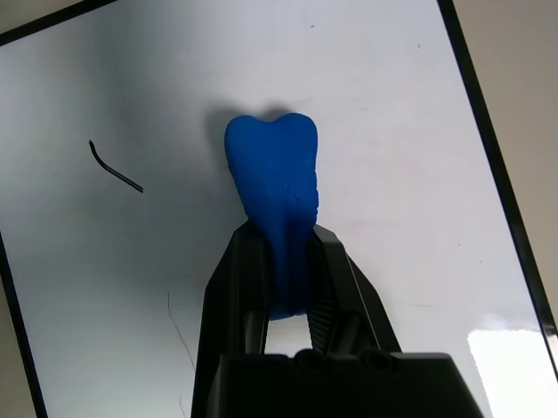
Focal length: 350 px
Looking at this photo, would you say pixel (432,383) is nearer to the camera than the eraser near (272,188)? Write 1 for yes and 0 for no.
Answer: 1
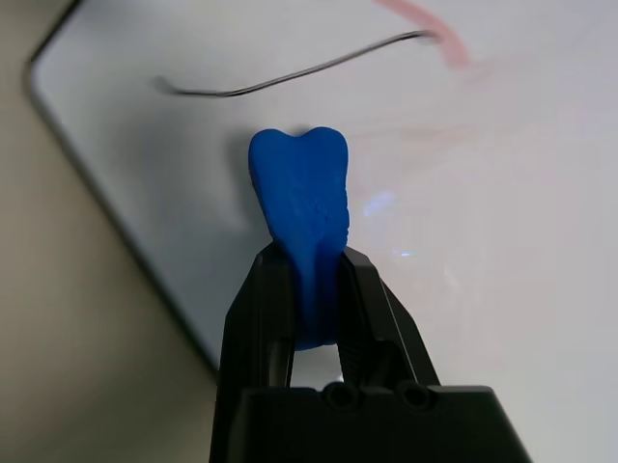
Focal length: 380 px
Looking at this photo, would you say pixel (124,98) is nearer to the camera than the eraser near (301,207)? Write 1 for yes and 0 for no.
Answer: 0
